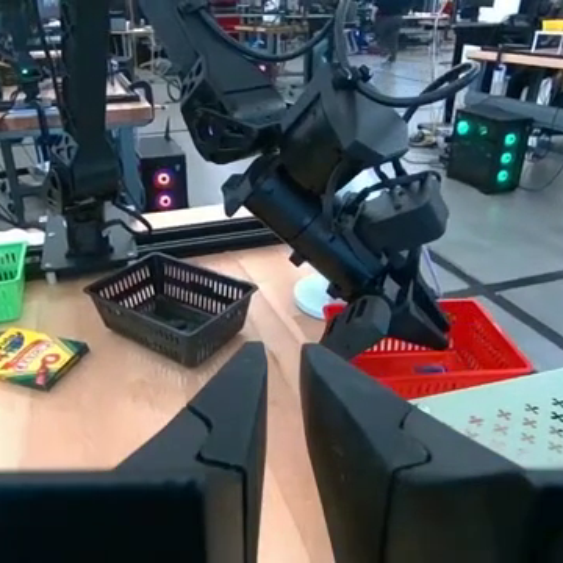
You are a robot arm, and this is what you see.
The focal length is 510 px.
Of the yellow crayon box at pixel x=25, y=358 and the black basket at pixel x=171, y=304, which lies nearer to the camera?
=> the yellow crayon box
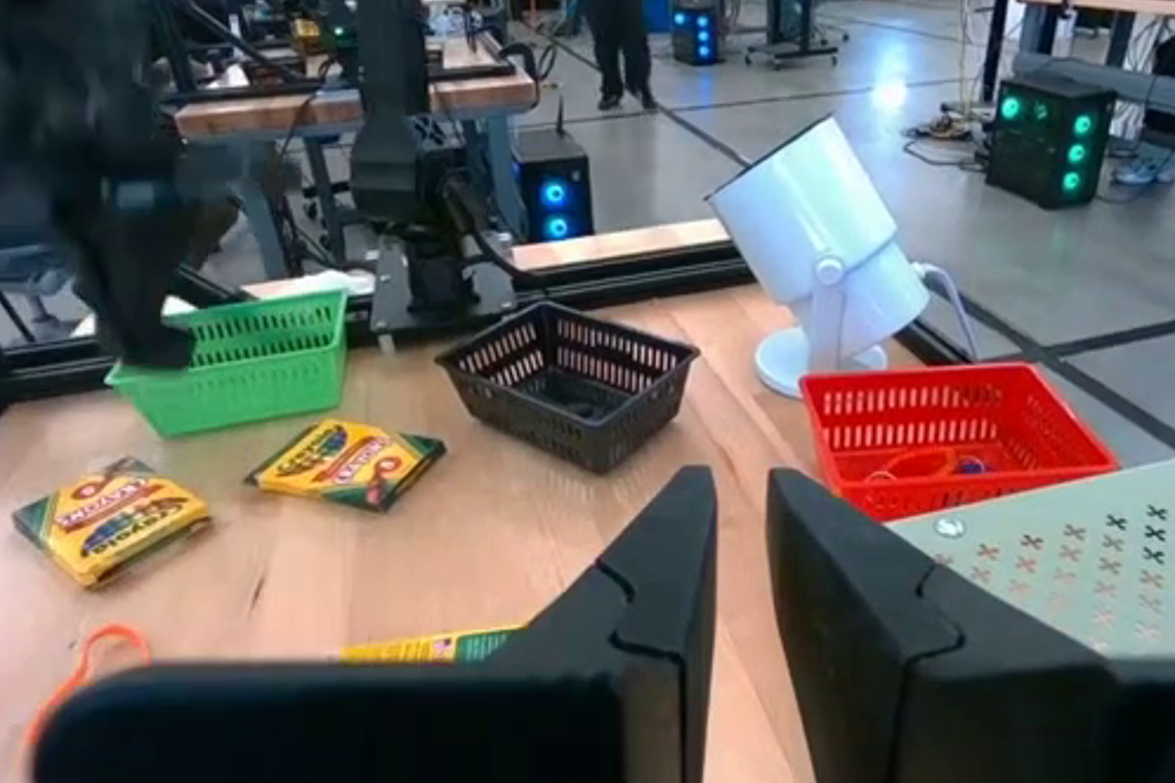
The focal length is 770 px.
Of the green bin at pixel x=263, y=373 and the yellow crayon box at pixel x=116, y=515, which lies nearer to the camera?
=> the yellow crayon box
